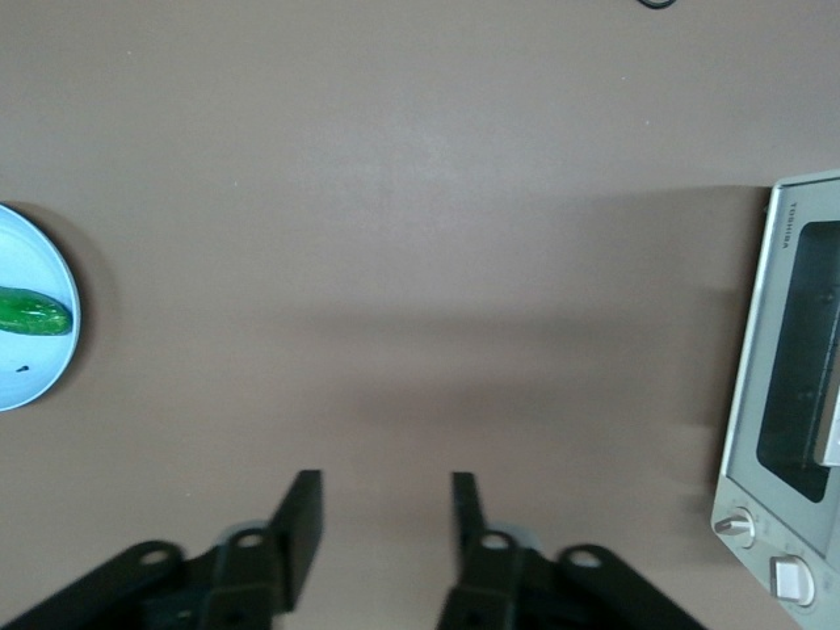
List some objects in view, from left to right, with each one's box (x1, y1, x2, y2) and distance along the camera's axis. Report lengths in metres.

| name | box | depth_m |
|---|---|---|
| green cucumber | [0, 286, 72, 336] | 0.514 |
| blue plate | [0, 205, 80, 411] | 0.553 |
| silver toaster oven | [713, 171, 840, 630] | 0.438 |

